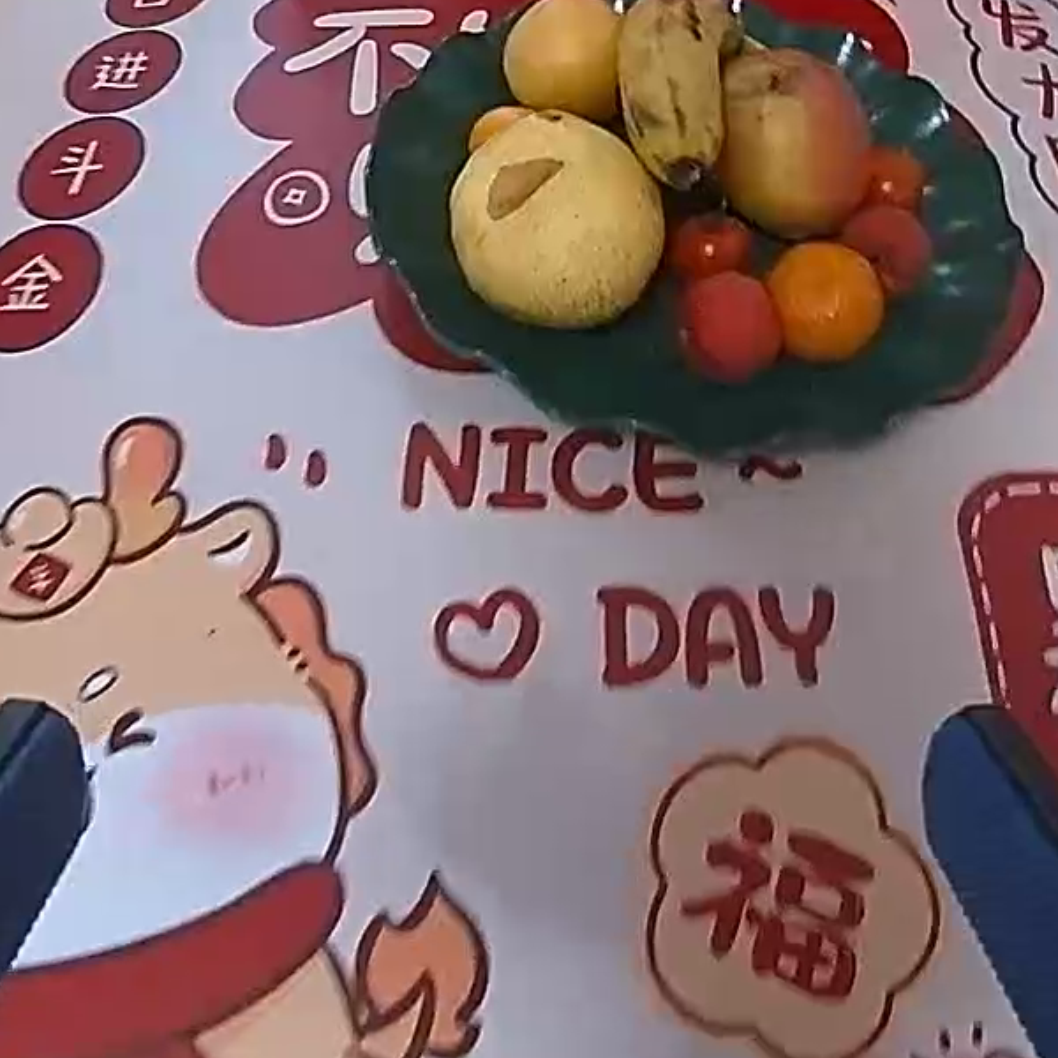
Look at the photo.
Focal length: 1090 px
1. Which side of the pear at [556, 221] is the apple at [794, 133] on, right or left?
right
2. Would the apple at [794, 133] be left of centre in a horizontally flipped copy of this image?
yes
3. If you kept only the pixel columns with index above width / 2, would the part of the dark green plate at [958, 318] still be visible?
yes
